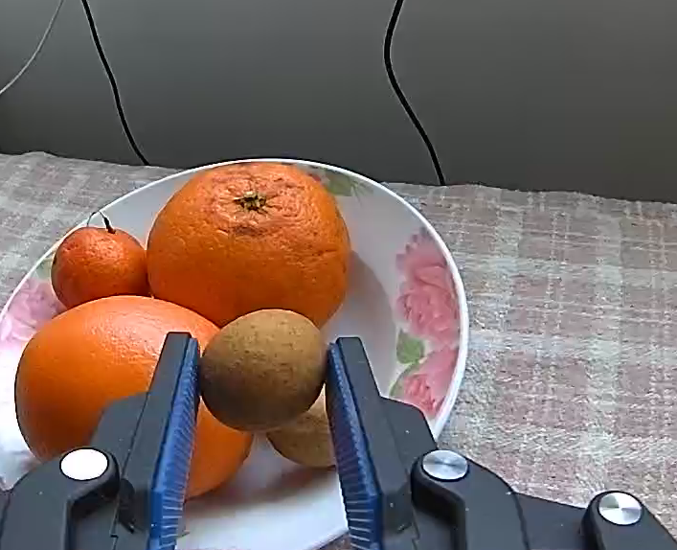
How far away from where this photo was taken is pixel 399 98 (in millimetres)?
359

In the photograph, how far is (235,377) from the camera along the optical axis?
4.56 inches

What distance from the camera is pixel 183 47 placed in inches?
15.64

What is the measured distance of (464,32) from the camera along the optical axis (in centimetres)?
33.7

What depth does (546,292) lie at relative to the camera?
0.753ft

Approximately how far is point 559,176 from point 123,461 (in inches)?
14.80

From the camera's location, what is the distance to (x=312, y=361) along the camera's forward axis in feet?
0.39

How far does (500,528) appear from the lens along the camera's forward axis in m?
0.07

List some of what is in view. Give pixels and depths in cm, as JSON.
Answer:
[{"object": "plate", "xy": [429, 366], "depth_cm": 18.3}]

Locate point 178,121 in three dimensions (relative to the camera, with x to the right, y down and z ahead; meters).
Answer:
(-0.127, -0.122, 0.448)

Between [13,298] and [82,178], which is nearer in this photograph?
[13,298]

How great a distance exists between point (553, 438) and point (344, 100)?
281mm

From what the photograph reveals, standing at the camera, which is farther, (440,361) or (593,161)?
(593,161)

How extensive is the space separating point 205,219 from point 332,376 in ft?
0.31

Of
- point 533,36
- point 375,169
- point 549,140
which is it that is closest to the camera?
point 533,36

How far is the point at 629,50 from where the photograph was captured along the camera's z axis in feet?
1.03

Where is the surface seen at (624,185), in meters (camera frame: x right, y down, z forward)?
(0.205, -0.057, 0.382)

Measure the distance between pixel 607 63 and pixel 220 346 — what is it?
0.32m
